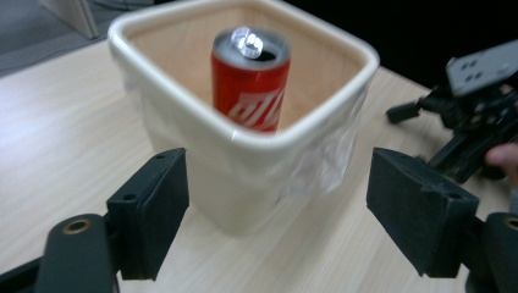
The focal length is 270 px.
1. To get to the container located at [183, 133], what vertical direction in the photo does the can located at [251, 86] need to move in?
Down
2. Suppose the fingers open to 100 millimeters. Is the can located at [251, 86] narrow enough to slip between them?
Yes
